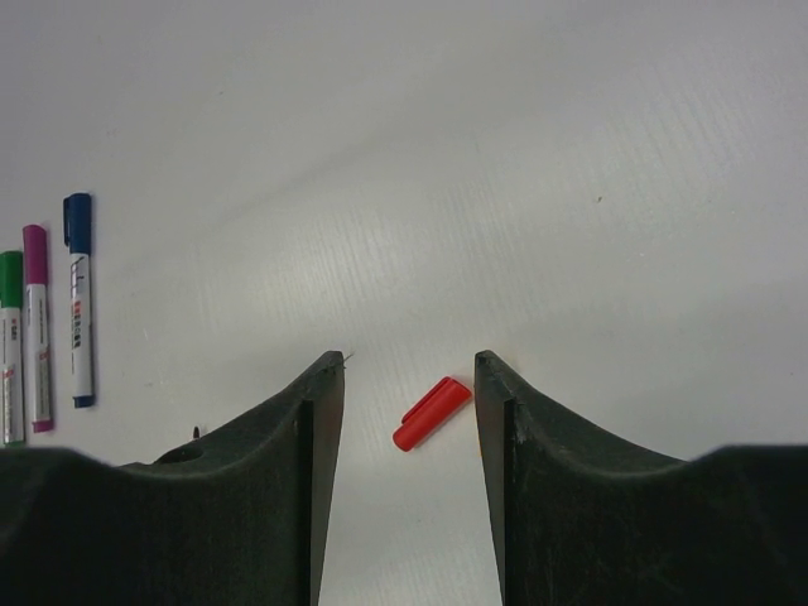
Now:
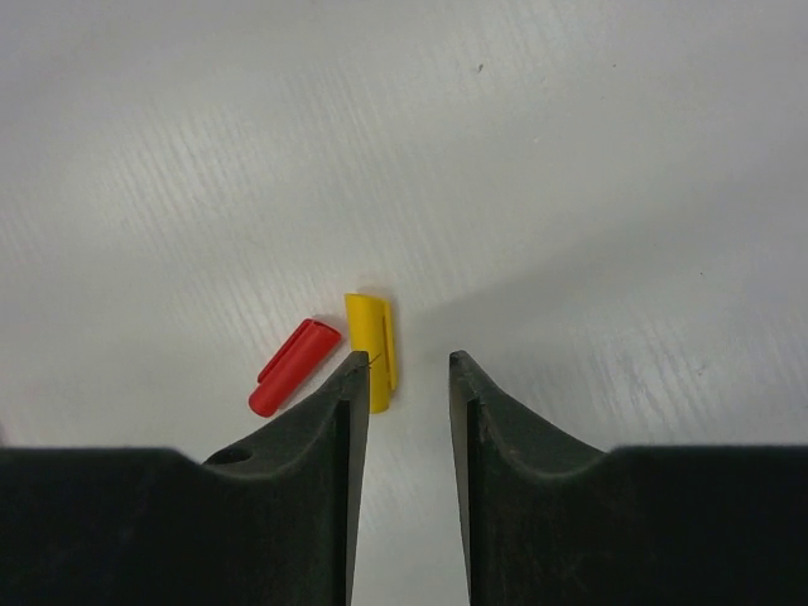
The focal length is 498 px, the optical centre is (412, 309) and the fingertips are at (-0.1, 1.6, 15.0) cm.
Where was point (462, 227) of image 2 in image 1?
[576, 314]
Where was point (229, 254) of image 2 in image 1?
[394, 323]
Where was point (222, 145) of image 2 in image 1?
[401, 243]
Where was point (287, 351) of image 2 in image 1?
[427, 401]
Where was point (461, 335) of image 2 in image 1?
[569, 393]
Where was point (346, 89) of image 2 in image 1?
[495, 209]
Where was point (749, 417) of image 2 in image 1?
out of view
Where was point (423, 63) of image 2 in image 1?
[555, 194]
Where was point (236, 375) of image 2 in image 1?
[385, 416]
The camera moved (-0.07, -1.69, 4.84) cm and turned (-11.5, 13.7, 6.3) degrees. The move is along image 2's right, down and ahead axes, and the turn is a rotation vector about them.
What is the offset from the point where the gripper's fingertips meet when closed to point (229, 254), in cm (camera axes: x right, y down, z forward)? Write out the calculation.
In image 1: (394, 323)
Lens distortion: small
Without the rotation = (394, 323) rotated by (11.5, -13.7, -6.3) degrees = (266, 229)
Disparity in x = 266 − 229 = 37 px
Pixels from centre = 266 − 412 = -146 px
Depth = (focal length × move right − pixels from centre × move ahead) / disparity = (498 × (-0.07) − (-146) × 4.84) / 37 = (-34.86 − (-706.64)) / 37 = 671.78 / 37 = 18.2 cm
Right of the camera = (x − centre x) × depth / focal length = (229 − 412) × 18.2 / 498 = -6.7 cm
Down from the camera = (y − centre y) × depth / focal length = (254 − 309) × 18.2 / 498 = -2.0 cm
From the fingertips = (right, down, depth) − fingertips = (-6.7, -2.0, 18.2) − (-0.1, 1.6, 15.0) = (-6.6, -3.6, 3.2) cm
Would closing now pinch that exact spot? no
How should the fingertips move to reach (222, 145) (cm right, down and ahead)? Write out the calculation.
In image 1: (401, 243)
Lens distortion: small
Without the rotation = (401, 243) rotated by (11.5, -13.7, -6.3) degrees = (261, 141)
Disparity in x = 261 − 222 = 39 px
Pixels from centre = 261 − 412 = -151 px
Depth = (focal length × move right − pixels from centre × move ahead) / disparity = (498 × (-0.07) − (-151) × 4.84) / 39 = (-34.86 − (-730.84)) / 39 = 695.98 / 39 = 17.8 cm
Right of the camera = (x − centre x) × depth / focal length = (222 − 412) × 17.8 / 498 = -6.8 cm
Down from the camera = (y − centre y) × depth / focal length = (145 − 309) × 17.8 / 498 = -5.9 cm
From the fingertips = (right, down, depth) − fingertips = (-6.8, -5.9, 17.8) − (-0.1, 1.6, 15.0) = (-6.7, -7.5, 2.8) cm
Would closing now pinch that exact spot? no
